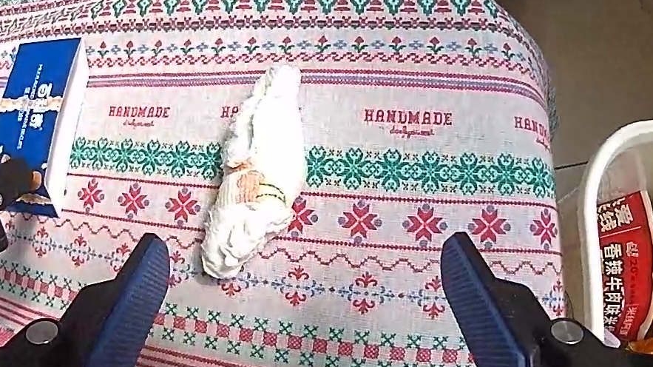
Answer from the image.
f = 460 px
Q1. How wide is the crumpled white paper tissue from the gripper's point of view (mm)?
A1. 36

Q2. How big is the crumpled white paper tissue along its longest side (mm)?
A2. 88

